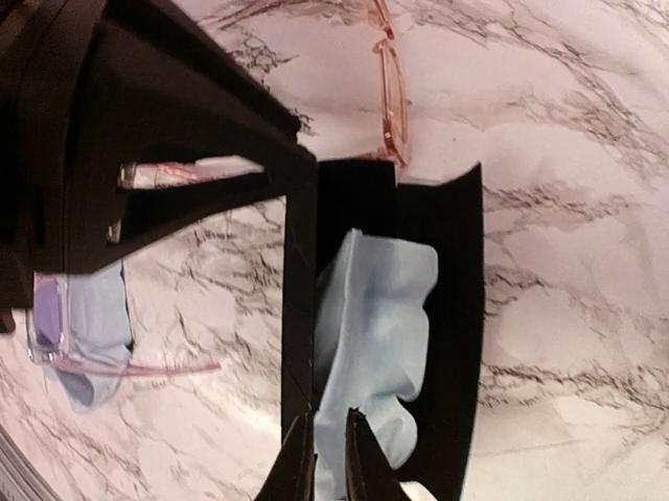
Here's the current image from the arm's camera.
Query: Distance from camera: which is greater, the point at (x=508, y=443) or the point at (x=63, y=459)?
Result: The point at (x=63, y=459)
Query: Which has more distance from the camera: the point at (x=273, y=315) or the point at (x=431, y=356)?
Result: The point at (x=273, y=315)
Query: Not the pixel distance, the real one: how far is the point at (x=291, y=301) from the point at (x=452, y=160)? (in centimeters)
Result: ~11.1 centimeters
Query: I'd like the distance from the camera to the point at (x=400, y=209). (in centimeters)
Result: ~17.5 centimeters
Query: Guess how far the point at (x=291, y=301) is from the lens. (in centimeters)
Result: ~16.3 centimeters
Query: How far are the point at (x=63, y=459) and the point at (x=431, y=356) from each other? (in centimeters)
Result: ~31.9 centimeters
Query: In three-dimensional space, how far apart are the point at (x=508, y=443) and the point at (x=273, y=315)? (in centimeters)
Result: ~15.1 centimeters
Query: Along the viewing direction, how far away is the point at (x=452, y=160)? (in centimeters)
Result: ~18.2 centimeters
